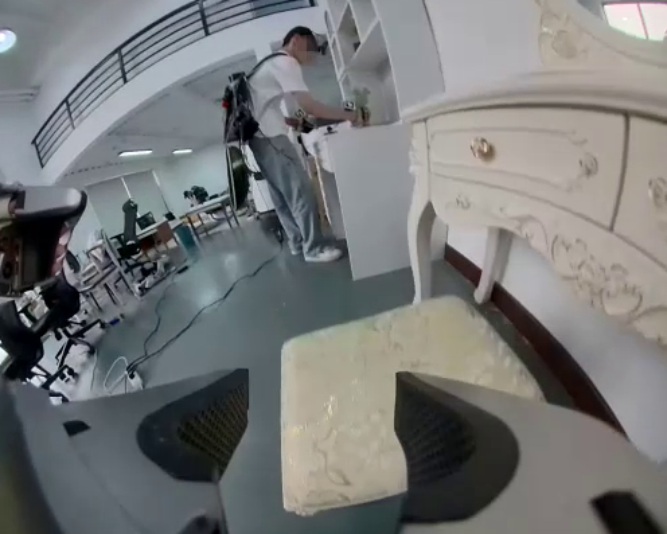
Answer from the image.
How far is the surface at (375,237) from where the picture was taken? A rough figure will do.

104 cm.

Checking: how far is the surface at (496,320) from my camera right now? A rough figure will do.

72 cm.

the depth at the surface at (233,242)? A rough figure will do.

224 cm.

I'd like the distance from the camera to the surface at (156,338). A rough figure will do.

98 cm.

